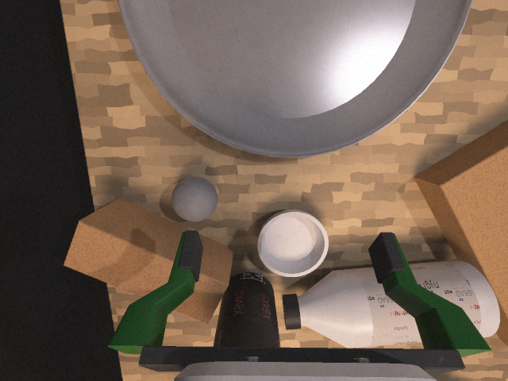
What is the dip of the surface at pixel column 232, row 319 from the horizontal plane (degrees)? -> 90
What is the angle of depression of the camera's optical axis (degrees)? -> 76
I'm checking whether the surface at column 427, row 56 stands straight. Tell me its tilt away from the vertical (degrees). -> 61
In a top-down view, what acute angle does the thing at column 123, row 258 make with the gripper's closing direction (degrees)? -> 26
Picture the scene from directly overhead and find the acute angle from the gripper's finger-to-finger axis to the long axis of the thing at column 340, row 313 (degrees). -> 6
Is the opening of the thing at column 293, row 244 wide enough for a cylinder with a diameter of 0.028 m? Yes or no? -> yes
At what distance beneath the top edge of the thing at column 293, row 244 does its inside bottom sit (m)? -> 0.016
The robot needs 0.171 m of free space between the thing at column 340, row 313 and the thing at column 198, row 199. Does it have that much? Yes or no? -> no
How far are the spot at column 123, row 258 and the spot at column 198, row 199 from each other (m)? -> 0.071
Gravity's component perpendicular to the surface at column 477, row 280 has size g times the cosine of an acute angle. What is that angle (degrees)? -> 60
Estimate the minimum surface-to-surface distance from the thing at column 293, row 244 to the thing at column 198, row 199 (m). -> 0.046
